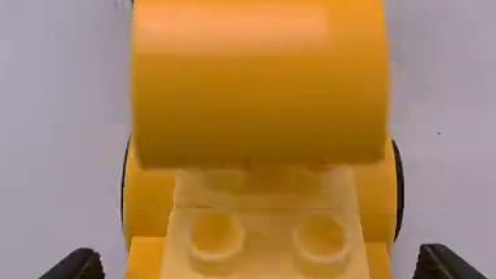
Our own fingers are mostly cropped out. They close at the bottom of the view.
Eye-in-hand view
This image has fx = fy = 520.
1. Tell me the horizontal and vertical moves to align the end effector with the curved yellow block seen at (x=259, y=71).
Left: 0.1 cm and up: 4.8 cm.
